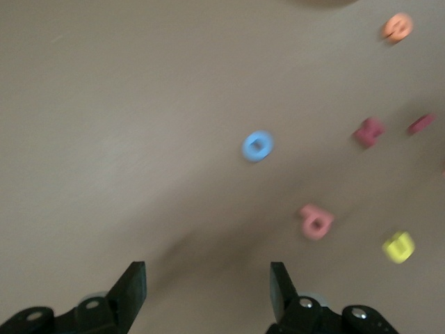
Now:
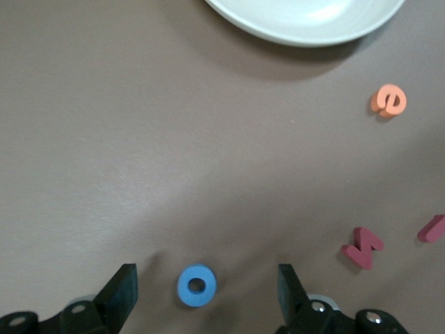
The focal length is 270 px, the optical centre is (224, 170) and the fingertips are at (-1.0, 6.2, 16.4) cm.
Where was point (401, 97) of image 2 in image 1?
[407, 25]
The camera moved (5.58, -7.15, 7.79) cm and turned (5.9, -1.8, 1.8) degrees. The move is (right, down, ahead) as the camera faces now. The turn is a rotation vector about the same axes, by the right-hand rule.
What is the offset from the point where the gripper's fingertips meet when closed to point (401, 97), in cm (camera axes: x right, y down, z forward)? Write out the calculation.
Match in image 1: (407, 25)
Lens distortion: small
Without the rotation = (407, 25) rotated by (-5.9, 1.8, -1.8) degrees = (406, 51)
Parallax in y = 51 − 97 = -46 px
Pixels from centre = 51 − 170 = -119 px
Depth = (focal length × move down − pixels from centre × move ahead) ÷ parallax = (270 × (-7.15) − (-119) × 7.79) ÷ (-46) = (-1930.5 − (-927.01)) ÷ (-46) = -1003.49 ÷ (-46) = 21.8 cm
Right of the camera ≈ 14.5 cm
Down from the camera ≈ -5.9 cm
Offset = (right, down, depth) − fingertips = (14.5, -5.9, 21.8) − (-1.0, 6.2, 16.4) = (15.5, -12.1, 5.4) cm
Would closing now pinch that exact spot? no
